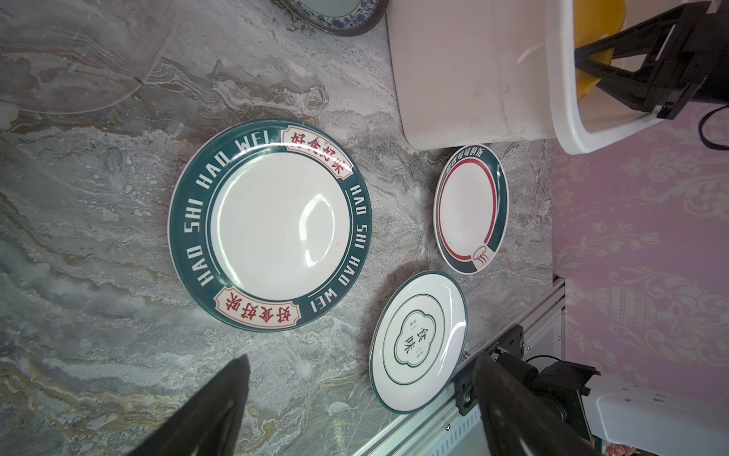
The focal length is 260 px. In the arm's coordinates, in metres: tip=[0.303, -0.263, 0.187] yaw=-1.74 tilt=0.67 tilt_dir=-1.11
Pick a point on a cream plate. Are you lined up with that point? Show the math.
Cream plate: at (418, 339)
Where the gripper would land, going straight down: (259, 267)
Error right in the picture ≈ 0.207 m
Error up in the picture ≈ -0.124 m
Picture right, in the arm's axes = (cos(yaw), sin(yaw)) = (cos(-1.74), sin(-1.74)) = (-0.168, -0.986)
Picture up, in the arm's axes = (-sin(yaw), cos(yaw)) = (0.986, -0.168)
Move = error right · picture right + error up · picture up = 0.207 · (-0.168, -0.986) + (-0.124) · (0.986, -0.168) = (-0.157, -0.183) m
Goal = tip + move = (0.303, -0.263) + (-0.157, -0.183) = (0.146, -0.446) m
Length of the move = √((-0.157)² + (-0.183)²) = 0.241 m
Lined up (within 0.02 m)? 0.241 ≥ 0.02, so no
